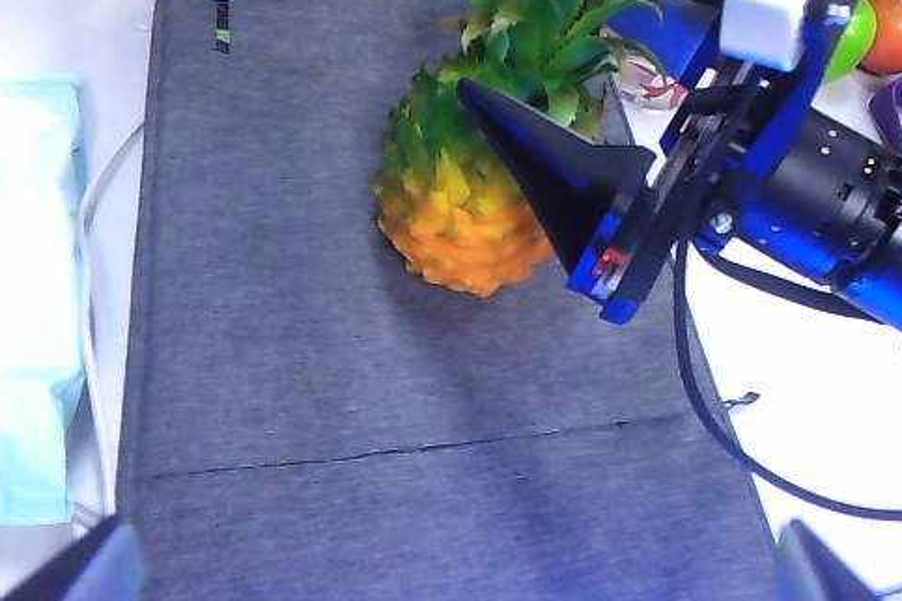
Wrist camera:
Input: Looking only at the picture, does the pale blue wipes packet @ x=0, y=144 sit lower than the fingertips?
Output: no
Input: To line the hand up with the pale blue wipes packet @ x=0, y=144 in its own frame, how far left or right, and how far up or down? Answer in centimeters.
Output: left 23 centimeters and down 9 centimeters
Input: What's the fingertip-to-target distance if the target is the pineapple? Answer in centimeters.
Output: 28 centimeters
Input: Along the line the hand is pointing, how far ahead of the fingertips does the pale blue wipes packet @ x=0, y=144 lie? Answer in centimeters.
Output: 28 centimeters
